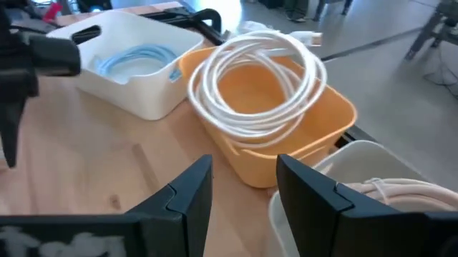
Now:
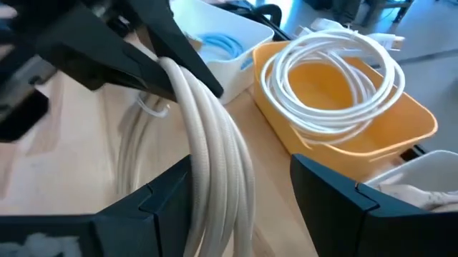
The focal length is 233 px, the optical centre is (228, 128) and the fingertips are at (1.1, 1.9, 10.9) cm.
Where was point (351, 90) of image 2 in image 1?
[282, 89]
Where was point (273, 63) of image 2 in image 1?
[200, 70]
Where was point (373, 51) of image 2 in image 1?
[294, 49]
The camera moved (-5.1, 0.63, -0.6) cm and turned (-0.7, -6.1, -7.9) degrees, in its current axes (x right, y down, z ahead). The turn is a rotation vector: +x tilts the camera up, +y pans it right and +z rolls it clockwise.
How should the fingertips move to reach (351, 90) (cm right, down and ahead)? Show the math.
In image 1: (282, 89)
Lens distortion: small
Without the rotation = (282, 89) rotated by (0.7, 6.1, 7.9) degrees = (314, 95)
Shift in x = 314 − 351 = -37 px
Pixels from centre = 314 − 228 = 86 px
Depth = (focal length × move right − pixels from centre × move ahead) ÷ shift = (233 × (-5.1) − 86 × (-0.6)) ÷ (-37) = (-1188.3 − (-51.6)) ÷ (-37) = -1136.7 ÷ (-37) = 30.7 cm
Right of the camera ≈ 16.4 cm
Down from the camera ≈ -5.1 cm
Offset = (right, down, depth) − fingertips = (16.4, -5.1, 30.7) − (1.1, 1.9, 10.9) = (15.3, -7.0, 19.8) cm
Between the fingers? no
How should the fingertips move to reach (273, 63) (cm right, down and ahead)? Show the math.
In image 1: (200, 70)
Lens distortion: small
Without the rotation = (200, 70) rotated by (0.7, 6.1, 7.9) degrees = (233, 66)
Shift in x = 233 − 273 = -40 px
Pixels from centre = 233 − 228 = 5 px
Depth = (focal length × move right − pixels from centre × move ahead) ÷ shift = (233 × (-5.1) − 5 × (-0.6)) ÷ (-40) = (-1188.3 − (-3)) ÷ (-40) = -1185.3 ÷ (-40) = 29.6 cm
Right of the camera = (x − centre x) × depth ÷ focal length = (273 − 228) × 29.6 ÷ 233 = 5.7 cm
Down from the camera = (y − centre y) × depth ÷ focal length = (63 − 128) × 29.6 ÷ 233 = -8.3 cm
Offset = (right, down, depth) − fingertips = (5.7, -8.3, 29.6) − (1.1, 1.9, 10.9) = (4.6, -10.2, 18.7) cm
Between the fingers? no
